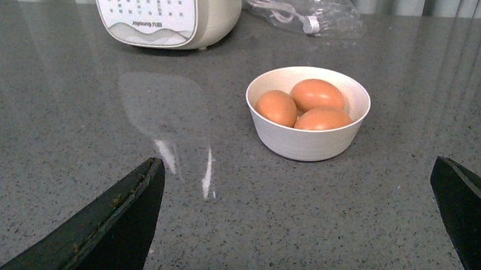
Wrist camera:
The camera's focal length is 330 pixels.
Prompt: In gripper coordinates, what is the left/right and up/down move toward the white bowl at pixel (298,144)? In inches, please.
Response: It's 0.8 in right and 4.3 in down.

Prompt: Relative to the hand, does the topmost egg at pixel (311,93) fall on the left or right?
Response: Right, judging by the image.

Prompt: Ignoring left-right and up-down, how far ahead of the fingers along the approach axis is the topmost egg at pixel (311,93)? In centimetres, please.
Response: 21.3 cm or so.

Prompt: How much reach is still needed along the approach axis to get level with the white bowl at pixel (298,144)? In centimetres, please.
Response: I'd say 14.6 cm.

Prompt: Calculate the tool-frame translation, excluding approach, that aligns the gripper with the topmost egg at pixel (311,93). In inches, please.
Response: Shift 1.5 in right and 3.8 in down.

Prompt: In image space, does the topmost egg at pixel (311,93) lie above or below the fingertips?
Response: The topmost egg at pixel (311,93) appears above the fingertips in the camera image.

